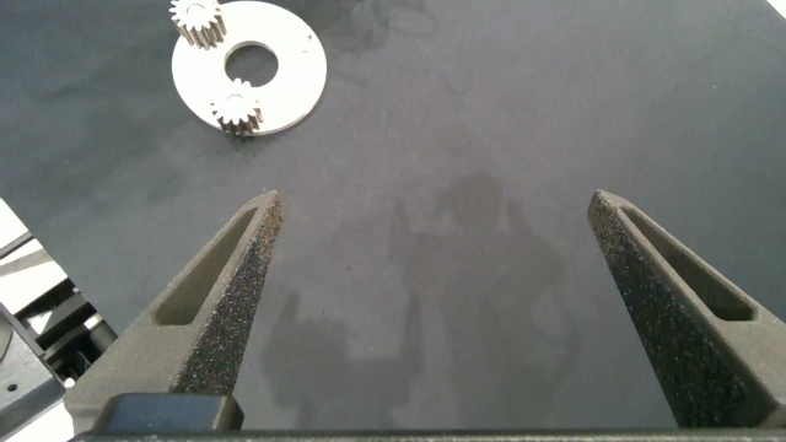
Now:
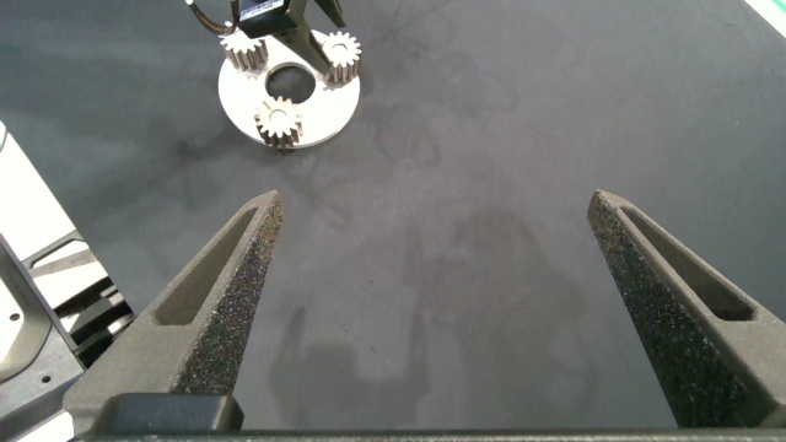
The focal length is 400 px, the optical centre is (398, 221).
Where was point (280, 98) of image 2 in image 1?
[238, 81]
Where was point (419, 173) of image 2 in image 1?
[394, 152]
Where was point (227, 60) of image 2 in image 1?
[181, 38]
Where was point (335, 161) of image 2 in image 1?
[305, 143]
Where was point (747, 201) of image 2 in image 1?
[723, 166]
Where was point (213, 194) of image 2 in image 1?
[176, 185]
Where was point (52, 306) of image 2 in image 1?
[12, 311]
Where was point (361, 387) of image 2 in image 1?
[345, 375]
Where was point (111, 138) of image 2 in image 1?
[57, 128]
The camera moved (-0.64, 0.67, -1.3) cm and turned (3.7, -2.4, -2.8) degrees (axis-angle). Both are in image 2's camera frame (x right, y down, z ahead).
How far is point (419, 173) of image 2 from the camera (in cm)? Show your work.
Same point in image 1: (394, 152)
Lens distortion: small
Without the rotation = (394, 152) rotated by (-3.7, 2.4, 2.8) degrees = (413, 179)
Parallax in x = 413 - 419 = -6 px, too small to triangulate
Depth ~ 39.8 cm
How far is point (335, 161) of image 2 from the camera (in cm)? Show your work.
Same point in image 1: (305, 143)
Lens distortion: small
Without the rotation = (305, 143) rotated by (-3.7, 2.4, 2.8) degrees = (327, 166)
Parallax in x = 327 - 335 = -8 px, too small to triangulate
Depth ~ 39.1 cm
